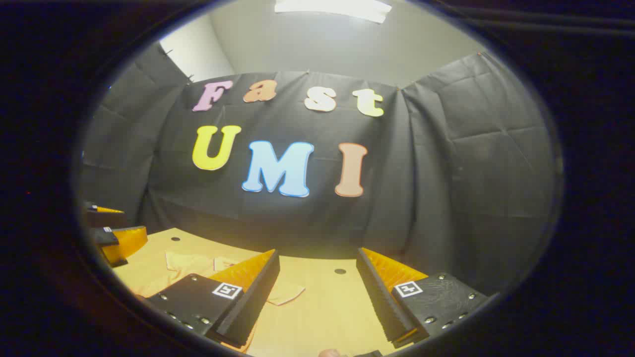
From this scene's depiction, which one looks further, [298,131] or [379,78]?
[379,78]

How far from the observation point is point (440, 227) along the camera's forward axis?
56.2cm

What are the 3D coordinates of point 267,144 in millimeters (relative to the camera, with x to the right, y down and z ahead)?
(-268, -232, 787)

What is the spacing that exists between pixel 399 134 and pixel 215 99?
1218 mm

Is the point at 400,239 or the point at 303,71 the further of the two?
the point at 303,71

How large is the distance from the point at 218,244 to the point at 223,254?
4.70 inches

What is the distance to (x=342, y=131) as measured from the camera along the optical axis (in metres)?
0.818

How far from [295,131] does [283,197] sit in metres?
0.405

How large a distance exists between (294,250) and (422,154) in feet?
2.832

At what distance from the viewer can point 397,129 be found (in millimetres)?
793

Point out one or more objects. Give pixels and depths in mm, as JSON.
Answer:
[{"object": "sleeve", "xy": [285, 294], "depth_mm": 381}]

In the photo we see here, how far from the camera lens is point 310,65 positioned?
37.24 inches

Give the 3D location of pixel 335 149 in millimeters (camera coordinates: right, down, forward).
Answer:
(87, -194, 797)

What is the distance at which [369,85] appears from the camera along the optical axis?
89.0 centimetres

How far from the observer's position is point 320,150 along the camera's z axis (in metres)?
0.793

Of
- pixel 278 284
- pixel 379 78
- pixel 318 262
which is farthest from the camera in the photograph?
pixel 379 78

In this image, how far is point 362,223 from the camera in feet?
2.481

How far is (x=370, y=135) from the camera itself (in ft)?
2.692
